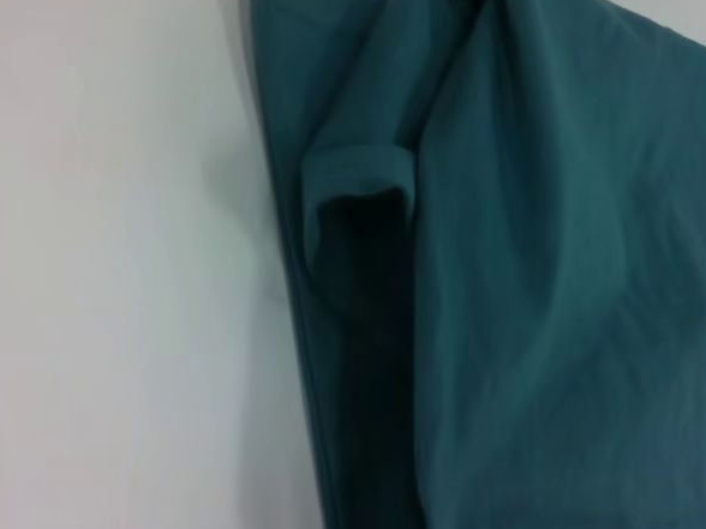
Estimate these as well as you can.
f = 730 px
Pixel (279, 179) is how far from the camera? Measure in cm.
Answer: 21.7cm
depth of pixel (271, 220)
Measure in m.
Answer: 0.215m
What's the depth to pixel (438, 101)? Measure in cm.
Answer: 24.3cm
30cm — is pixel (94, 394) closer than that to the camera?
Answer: Yes
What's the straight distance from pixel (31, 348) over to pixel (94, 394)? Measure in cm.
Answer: 1.7cm
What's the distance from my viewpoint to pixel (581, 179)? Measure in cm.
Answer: 26.7cm
